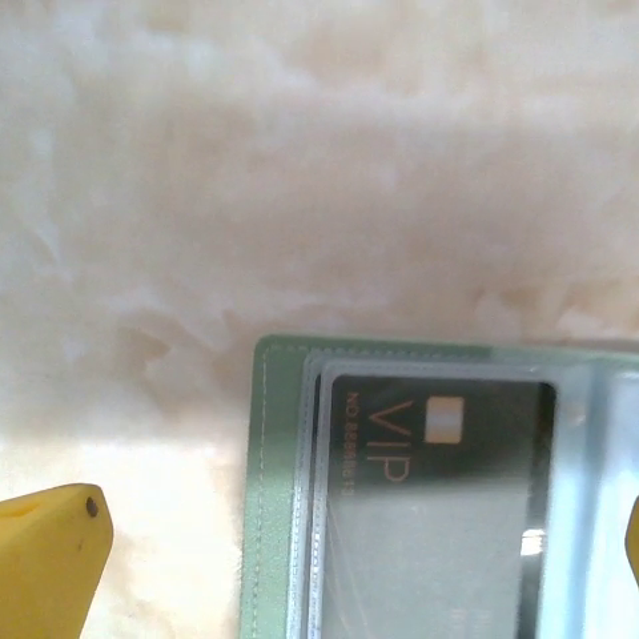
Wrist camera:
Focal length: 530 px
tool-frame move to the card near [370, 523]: right: 0.0 inches / down: 1.3 inches / forward: 1.2 inches
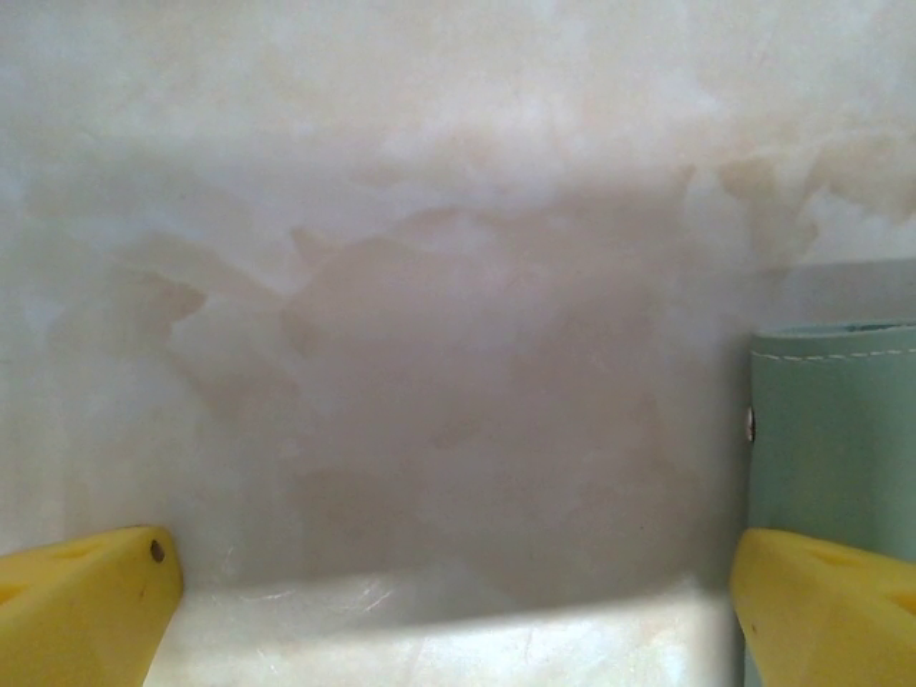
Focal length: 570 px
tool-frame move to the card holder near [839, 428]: right: 2.3 inches / up: 0.9 inches / forward: 0.1 inches
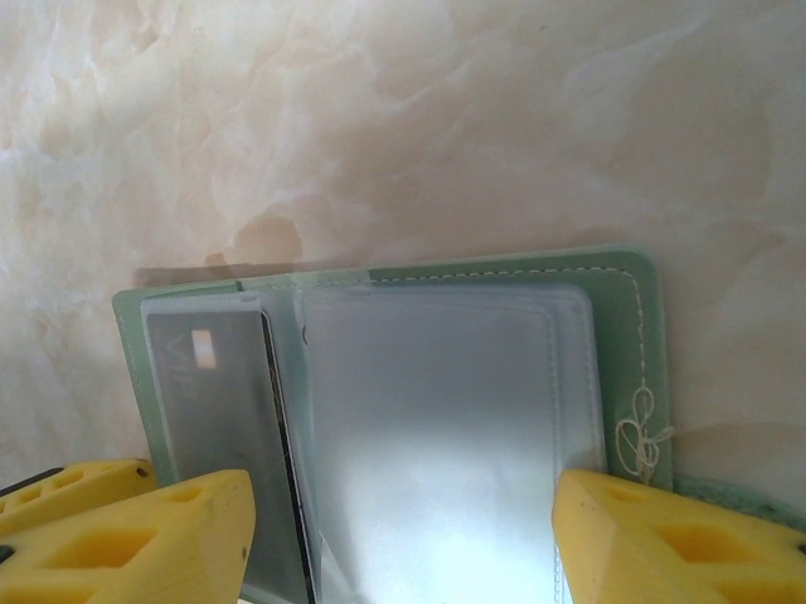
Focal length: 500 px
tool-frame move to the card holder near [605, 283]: right: 1.4 inches / up: 1.5 inches / forward: 0.4 inches
